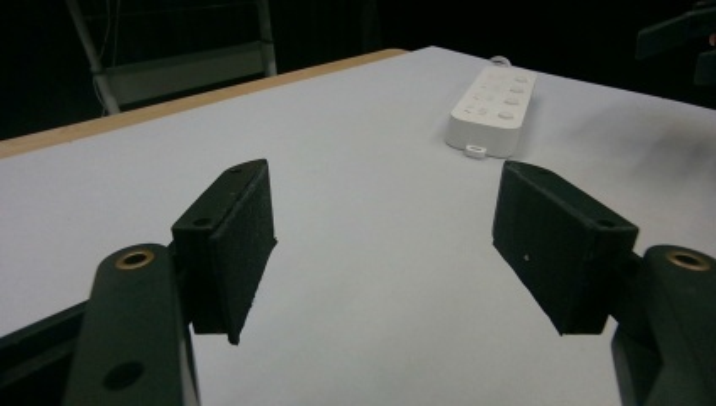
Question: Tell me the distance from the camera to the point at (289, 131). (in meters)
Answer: 0.401

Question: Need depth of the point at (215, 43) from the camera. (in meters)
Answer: 1.648

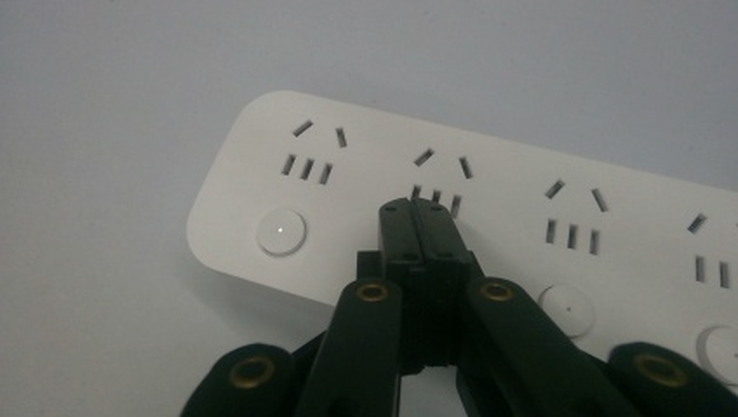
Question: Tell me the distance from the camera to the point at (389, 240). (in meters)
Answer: 0.080

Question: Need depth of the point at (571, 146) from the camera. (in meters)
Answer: 0.157

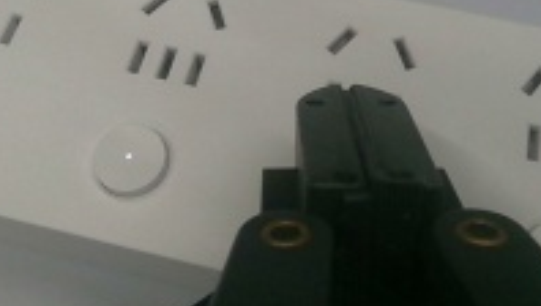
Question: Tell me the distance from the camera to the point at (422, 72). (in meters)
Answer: 0.124

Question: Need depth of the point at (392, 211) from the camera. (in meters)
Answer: 0.075

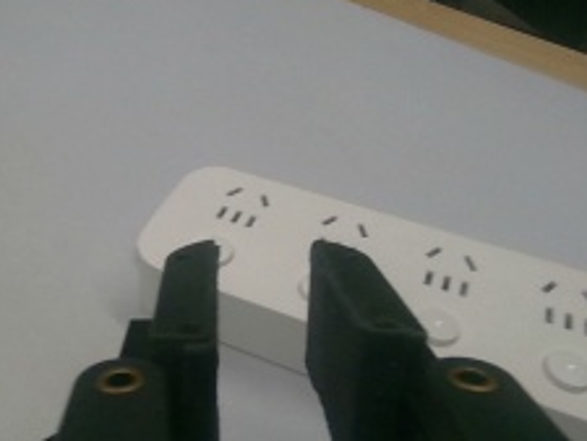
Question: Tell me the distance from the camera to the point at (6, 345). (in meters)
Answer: 0.204

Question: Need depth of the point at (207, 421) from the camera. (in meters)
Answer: 0.076

